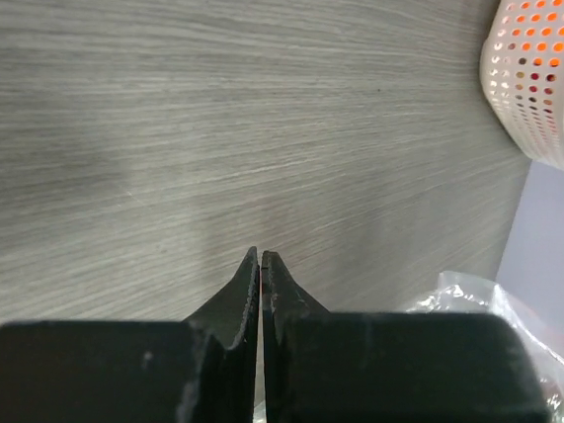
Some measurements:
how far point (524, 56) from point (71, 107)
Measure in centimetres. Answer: 35.4 centimetres
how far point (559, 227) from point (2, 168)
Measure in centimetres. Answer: 75.4 centimetres
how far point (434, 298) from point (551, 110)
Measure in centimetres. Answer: 25.3 centimetres
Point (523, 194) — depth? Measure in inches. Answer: 26.1 inches
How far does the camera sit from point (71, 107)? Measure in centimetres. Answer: 14.5 centimetres
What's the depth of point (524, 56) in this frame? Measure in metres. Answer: 0.330 metres
